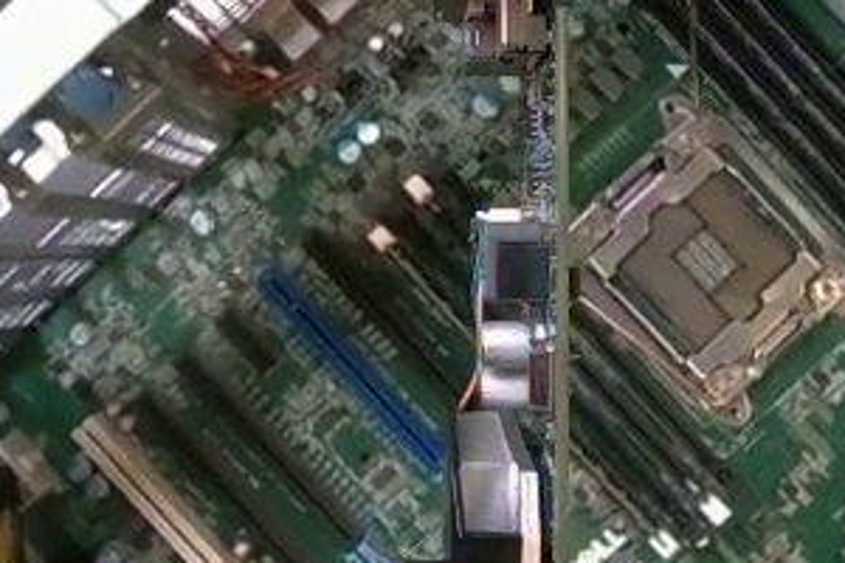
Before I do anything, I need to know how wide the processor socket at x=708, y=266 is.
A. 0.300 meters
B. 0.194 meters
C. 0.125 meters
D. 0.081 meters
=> D
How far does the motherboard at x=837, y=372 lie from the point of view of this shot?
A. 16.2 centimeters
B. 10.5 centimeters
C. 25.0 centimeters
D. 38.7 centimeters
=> D
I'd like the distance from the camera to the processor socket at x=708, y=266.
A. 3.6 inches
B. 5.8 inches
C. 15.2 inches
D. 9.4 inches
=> C
